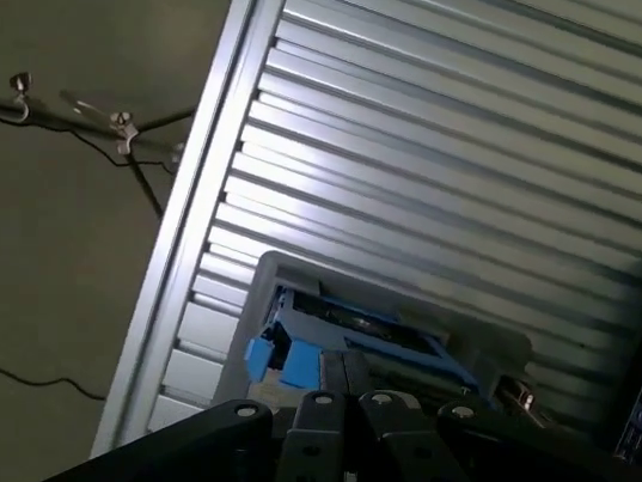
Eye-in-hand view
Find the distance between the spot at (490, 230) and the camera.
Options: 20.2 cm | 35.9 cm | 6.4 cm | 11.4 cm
35.9 cm
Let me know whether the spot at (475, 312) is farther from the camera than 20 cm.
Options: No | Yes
Yes
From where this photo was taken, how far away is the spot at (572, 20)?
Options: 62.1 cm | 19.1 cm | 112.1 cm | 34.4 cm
34.4 cm
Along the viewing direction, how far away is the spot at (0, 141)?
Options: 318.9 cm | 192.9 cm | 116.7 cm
116.7 cm
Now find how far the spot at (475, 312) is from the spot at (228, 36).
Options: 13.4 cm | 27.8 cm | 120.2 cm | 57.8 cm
27.8 cm
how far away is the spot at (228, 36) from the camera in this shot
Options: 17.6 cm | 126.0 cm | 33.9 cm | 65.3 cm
33.9 cm
